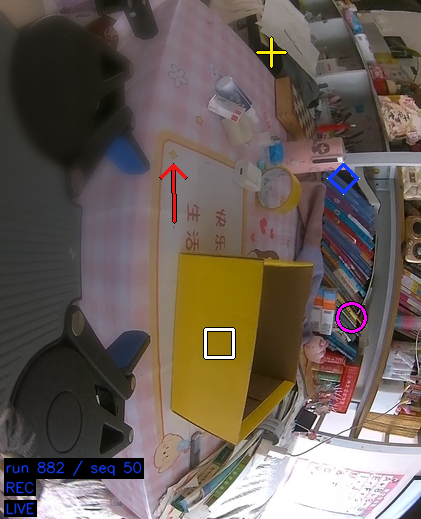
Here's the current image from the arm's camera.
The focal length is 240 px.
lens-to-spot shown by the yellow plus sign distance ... 50.7 centimeters.
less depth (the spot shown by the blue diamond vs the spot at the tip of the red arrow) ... The spot at the tip of the red arrow.
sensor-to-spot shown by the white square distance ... 25.6 centimeters.
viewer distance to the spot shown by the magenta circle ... 67.8 centimeters.
